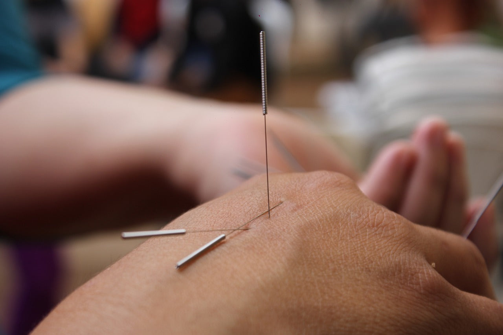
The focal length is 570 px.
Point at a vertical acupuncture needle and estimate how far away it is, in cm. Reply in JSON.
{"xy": [264, 99], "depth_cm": 14.4}
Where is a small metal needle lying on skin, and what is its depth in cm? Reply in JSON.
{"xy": [170, 233], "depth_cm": 13.3}
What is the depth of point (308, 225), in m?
0.14
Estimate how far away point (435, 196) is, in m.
0.19
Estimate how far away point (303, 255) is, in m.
0.13
